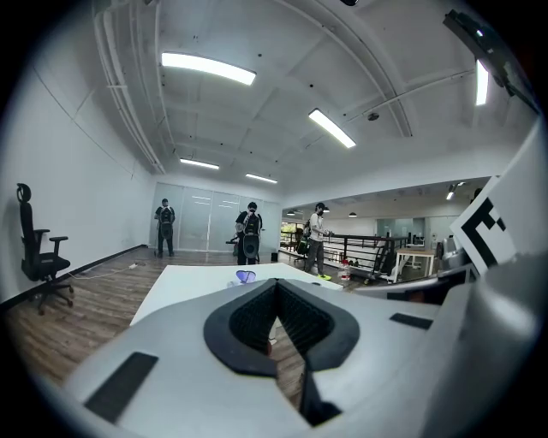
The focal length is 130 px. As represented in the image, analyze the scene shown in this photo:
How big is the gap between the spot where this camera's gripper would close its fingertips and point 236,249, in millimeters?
4483

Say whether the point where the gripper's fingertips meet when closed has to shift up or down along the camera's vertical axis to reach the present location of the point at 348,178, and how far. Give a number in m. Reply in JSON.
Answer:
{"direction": "up", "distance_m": 1.157}

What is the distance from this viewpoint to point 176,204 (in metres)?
3.94

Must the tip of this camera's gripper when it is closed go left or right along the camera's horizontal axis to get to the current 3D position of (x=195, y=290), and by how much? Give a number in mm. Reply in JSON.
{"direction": "left", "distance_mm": 346}

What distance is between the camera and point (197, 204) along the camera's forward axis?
4.30 m

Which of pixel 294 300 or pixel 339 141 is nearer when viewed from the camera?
pixel 294 300

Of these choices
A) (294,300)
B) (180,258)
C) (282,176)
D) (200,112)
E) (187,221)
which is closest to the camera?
(294,300)

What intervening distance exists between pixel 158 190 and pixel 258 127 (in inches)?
156.62

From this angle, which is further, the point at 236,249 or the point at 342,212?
the point at 342,212

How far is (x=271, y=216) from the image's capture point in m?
5.78

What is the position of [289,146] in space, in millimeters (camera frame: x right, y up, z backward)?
(484, 2269, -3775)

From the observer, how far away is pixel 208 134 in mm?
3251

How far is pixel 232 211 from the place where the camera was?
193.70 inches

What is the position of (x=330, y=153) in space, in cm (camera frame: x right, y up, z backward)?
(179.0, 209.2, -373.5)

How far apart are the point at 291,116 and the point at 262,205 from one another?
3.64 metres

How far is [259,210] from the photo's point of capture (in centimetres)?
551.0

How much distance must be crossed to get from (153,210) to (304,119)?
5385mm

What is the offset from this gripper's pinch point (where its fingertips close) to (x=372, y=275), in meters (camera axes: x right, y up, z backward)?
(1.929, -1.096, -1.982)

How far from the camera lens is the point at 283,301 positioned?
0.09 metres

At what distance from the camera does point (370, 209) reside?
16.164 ft

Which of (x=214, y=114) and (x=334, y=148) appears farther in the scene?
(x=334, y=148)

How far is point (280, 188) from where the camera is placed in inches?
239.77

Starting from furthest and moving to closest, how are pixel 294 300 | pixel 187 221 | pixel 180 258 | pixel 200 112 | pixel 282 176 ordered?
pixel 282 176 → pixel 187 221 → pixel 180 258 → pixel 200 112 → pixel 294 300

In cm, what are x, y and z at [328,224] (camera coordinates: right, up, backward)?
(273.8, -32.3, -629.5)

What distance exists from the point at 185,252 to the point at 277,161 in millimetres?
4631

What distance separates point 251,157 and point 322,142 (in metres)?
2.44

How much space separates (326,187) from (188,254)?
4.87m
